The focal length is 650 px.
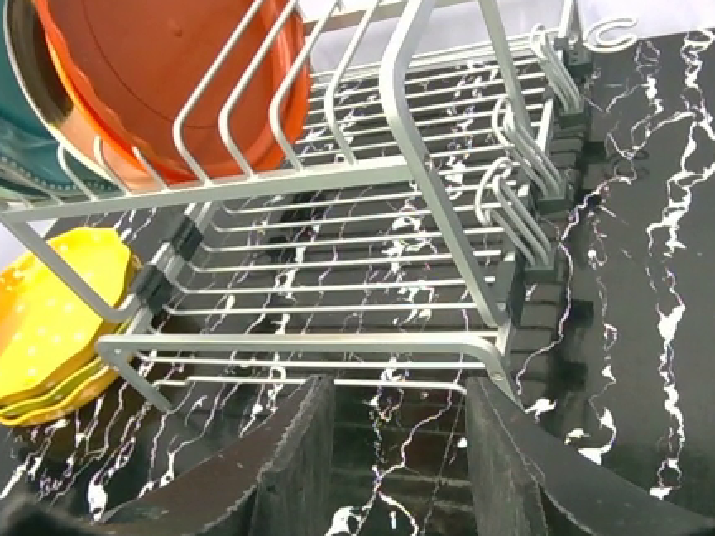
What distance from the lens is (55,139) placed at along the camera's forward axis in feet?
1.236

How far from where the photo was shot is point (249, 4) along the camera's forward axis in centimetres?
40.3

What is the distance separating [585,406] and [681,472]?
69mm

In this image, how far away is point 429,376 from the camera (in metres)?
0.453

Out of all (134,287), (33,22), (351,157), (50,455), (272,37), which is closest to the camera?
(351,157)

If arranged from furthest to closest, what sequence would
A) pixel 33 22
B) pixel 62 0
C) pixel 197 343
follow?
pixel 197 343 > pixel 33 22 > pixel 62 0

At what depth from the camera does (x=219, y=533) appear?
6.4cm

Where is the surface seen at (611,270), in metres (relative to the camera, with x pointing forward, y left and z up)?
(0.453, -0.182, -0.002)

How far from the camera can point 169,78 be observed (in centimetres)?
35.7

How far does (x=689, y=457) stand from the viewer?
34.3 cm

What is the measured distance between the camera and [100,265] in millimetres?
632

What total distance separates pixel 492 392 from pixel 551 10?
23.33 inches

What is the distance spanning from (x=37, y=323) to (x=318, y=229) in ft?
0.895

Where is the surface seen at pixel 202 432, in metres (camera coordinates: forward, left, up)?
(0.503, 0.119, -0.128)

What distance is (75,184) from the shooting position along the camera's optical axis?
1.221 feet

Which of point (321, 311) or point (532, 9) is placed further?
point (532, 9)

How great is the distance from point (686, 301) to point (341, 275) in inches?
10.82

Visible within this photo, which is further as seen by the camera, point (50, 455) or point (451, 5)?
point (451, 5)

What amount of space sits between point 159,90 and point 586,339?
0.300 meters

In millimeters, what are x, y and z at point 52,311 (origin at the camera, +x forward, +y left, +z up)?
(616, 281, -41)

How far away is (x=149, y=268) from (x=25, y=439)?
20.4 cm

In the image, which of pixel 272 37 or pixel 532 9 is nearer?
pixel 272 37

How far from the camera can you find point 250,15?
38.6 centimetres
